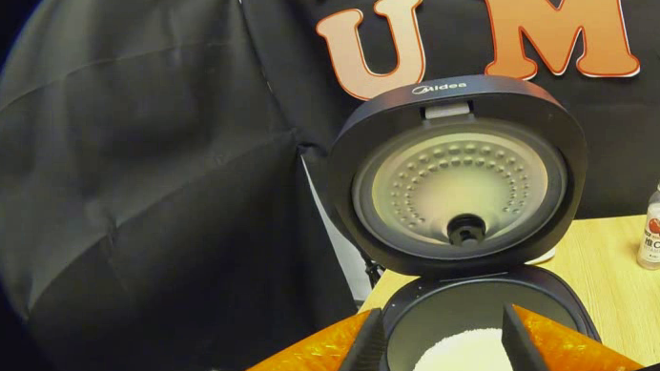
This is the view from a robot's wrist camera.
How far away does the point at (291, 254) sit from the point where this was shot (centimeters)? 98.7 centimeters
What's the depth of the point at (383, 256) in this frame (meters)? 0.339 meters
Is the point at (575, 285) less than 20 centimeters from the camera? no
